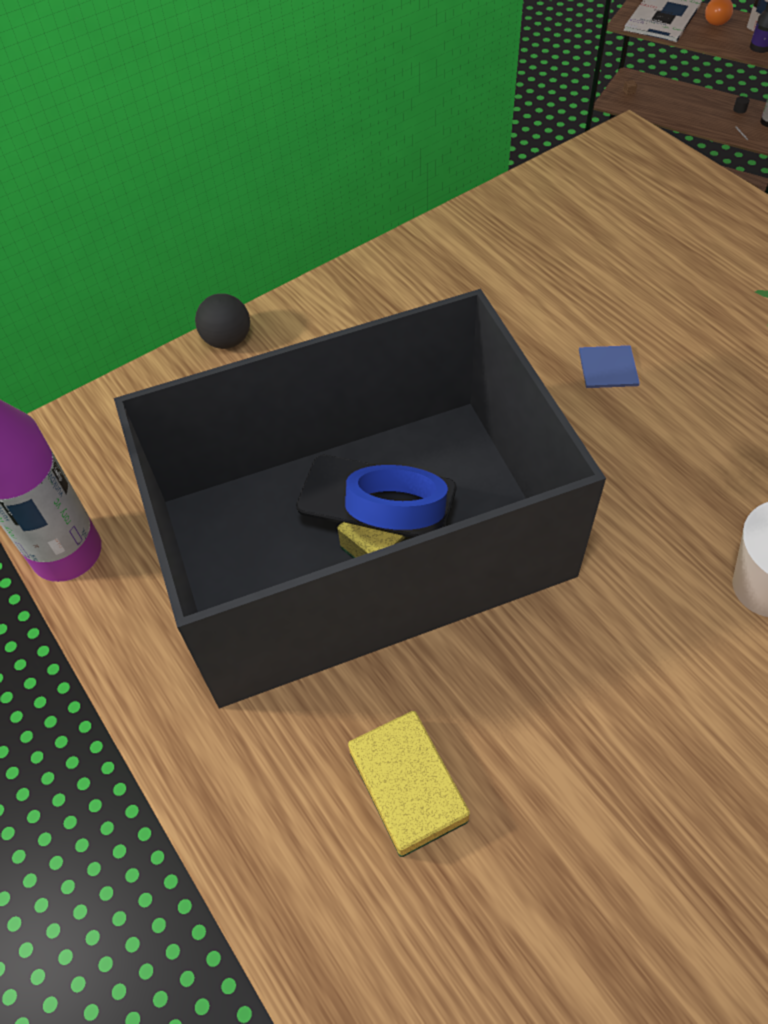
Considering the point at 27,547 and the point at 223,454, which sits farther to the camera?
the point at 223,454

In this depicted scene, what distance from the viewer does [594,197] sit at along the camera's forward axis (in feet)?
4.08

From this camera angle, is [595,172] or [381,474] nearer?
[381,474]

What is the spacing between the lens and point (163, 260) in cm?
135.8

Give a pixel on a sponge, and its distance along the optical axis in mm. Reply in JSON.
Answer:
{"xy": [408, 783], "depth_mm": 762}

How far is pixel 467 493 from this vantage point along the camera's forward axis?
3.155ft

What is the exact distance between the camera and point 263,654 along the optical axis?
2.572 feet

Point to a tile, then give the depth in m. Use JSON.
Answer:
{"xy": [608, 366], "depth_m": 1.055}

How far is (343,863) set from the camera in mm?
754

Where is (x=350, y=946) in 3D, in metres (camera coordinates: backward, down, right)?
(-0.717, 0.353, -0.027)

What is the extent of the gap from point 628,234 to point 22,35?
790mm

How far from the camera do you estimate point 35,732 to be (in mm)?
1714

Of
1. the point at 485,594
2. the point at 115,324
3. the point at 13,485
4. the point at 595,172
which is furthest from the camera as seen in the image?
the point at 115,324

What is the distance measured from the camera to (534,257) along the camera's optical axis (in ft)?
3.86

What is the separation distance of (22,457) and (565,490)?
474mm

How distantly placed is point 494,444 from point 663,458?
0.615 feet

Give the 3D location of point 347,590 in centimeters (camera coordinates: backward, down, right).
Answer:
(-74.9, 6.7, -3.1)

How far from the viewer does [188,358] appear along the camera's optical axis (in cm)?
109.7

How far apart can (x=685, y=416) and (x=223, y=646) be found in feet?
1.95
